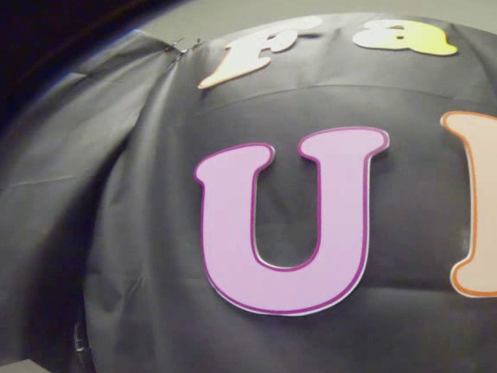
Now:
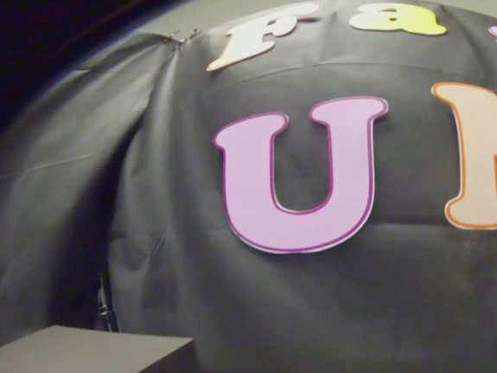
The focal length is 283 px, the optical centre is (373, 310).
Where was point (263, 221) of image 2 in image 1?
[241, 276]
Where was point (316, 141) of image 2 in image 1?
[304, 180]
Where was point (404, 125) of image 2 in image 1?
[408, 163]
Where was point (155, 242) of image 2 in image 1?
[130, 284]
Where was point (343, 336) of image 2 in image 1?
out of view
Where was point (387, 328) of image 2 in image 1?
out of view
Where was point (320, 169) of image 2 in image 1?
[307, 215]
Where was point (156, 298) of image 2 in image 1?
[130, 344]
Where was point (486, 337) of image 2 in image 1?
out of view
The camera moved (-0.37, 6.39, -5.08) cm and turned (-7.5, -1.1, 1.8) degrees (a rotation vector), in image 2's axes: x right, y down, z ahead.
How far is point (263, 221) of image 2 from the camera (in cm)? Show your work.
Match in image 1: (241, 276)
Lens distortion: too large to triangulate
Depth by eye ≈ 41.3 cm
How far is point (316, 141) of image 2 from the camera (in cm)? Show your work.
Match in image 1: (304, 180)
Lens distortion: too large to triangulate
Depth by eye ≈ 35.5 cm
